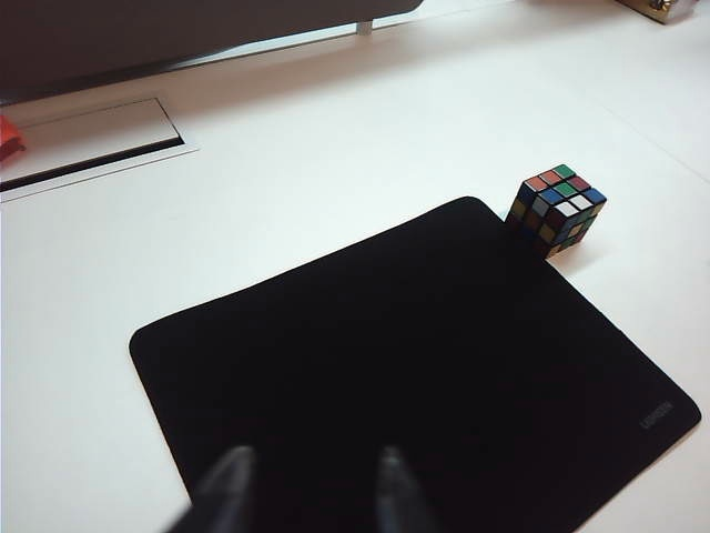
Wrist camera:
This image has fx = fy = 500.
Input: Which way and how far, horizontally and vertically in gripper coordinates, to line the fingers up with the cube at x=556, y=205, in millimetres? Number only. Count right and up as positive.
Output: 178, -92
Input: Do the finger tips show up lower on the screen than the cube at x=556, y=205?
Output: yes
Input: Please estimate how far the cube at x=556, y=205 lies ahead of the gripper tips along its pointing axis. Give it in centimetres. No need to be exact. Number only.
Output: 36
